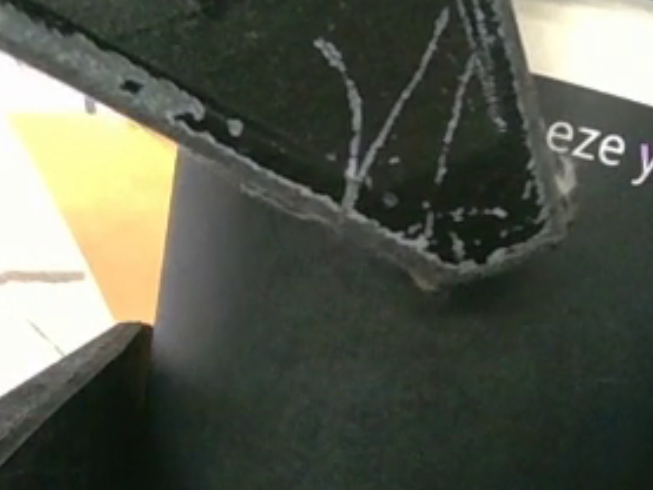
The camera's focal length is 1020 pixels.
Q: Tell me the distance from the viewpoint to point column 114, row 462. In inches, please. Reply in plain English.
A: The depth of point column 114, row 462 is 4.8 inches.
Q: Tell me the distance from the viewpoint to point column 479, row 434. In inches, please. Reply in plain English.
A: The depth of point column 479, row 434 is 4.0 inches.
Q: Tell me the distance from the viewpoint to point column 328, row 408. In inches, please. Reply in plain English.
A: The depth of point column 328, row 408 is 4.1 inches.
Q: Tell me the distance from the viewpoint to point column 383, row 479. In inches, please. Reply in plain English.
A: The depth of point column 383, row 479 is 4.1 inches.
